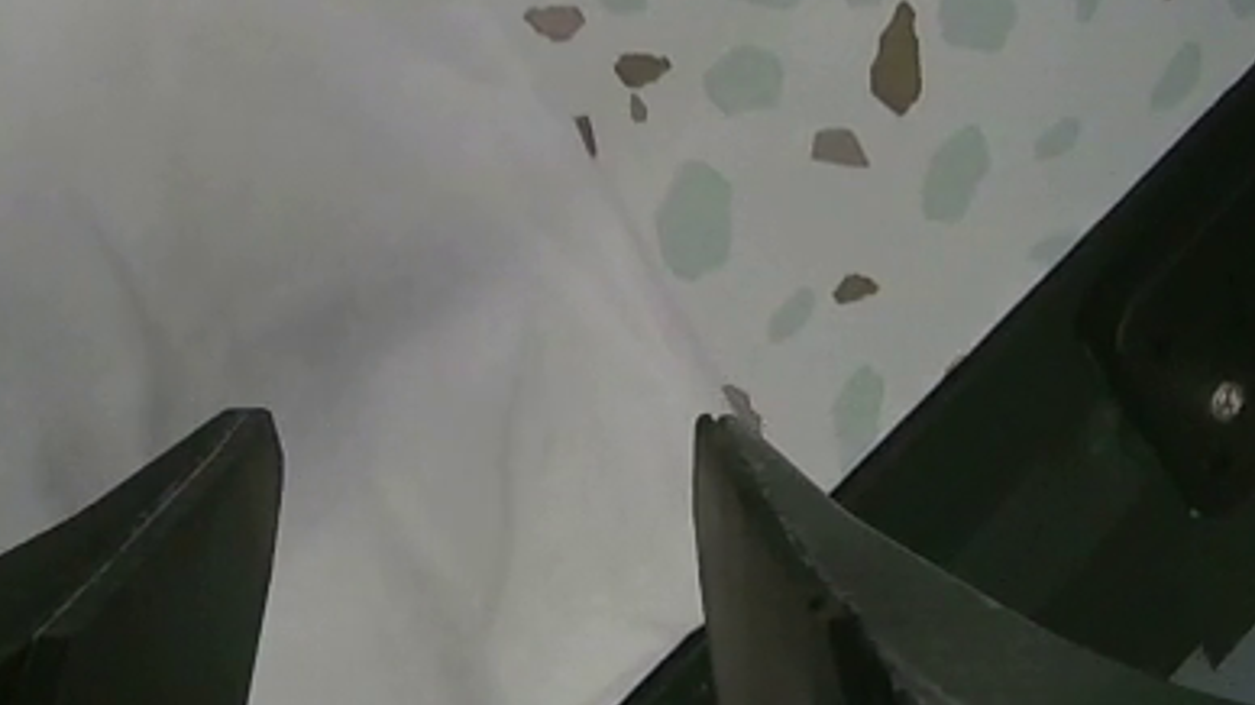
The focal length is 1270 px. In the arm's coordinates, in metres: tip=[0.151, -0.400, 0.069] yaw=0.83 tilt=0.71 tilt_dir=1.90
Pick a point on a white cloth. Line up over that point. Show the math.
White cloth: pixel (8, 82)
Spot straight below the gripper: (352, 305)
Gap right in the image: about -0.048 m
Gap up in the image: about 0.038 m
Image right, in the arm's axes = (cos(yaw), sin(yaw)) = (cos(0.83), sin(0.83)) = (0.675, 0.738)
Image up, in the arm's axes = (-sin(yaw), cos(yaw)) = (-0.738, 0.675)
Move = gap right * image right + gap up * image up = -0.048 * (0.675, 0.738) + 0.038 * (-0.738, 0.675) = (-0.060, -0.010) m
Goal = tip + move = (0.151, -0.400) + (-0.060, -0.010) = (0.091, -0.410) m
Distance to move = sqrt((-0.060)^2 + (-0.010)^2) = 0.061 m
Lined up already (within 0.02 m)? 0.061 >= 0.02, so no
